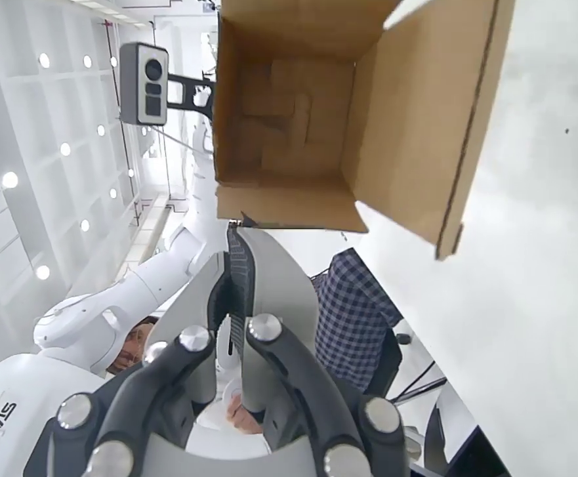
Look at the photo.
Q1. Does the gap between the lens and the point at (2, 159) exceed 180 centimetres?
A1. yep

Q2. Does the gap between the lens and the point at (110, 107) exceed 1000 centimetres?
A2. nope

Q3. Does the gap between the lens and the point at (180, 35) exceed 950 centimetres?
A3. nope

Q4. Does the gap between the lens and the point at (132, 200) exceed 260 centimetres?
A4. yep

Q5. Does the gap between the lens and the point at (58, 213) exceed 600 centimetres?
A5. nope

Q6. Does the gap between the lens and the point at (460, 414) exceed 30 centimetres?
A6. yep

